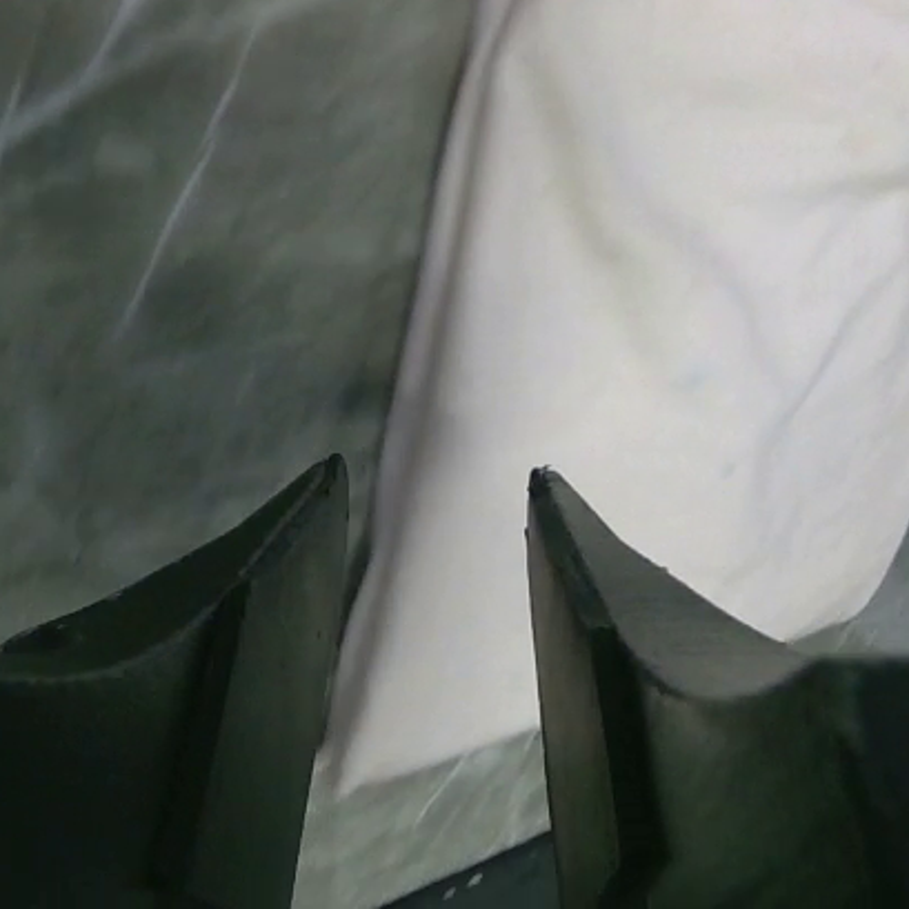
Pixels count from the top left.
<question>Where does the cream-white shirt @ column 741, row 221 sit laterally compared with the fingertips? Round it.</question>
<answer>0.07 m right</answer>
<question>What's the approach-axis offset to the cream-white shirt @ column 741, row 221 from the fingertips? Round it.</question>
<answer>0.09 m</answer>
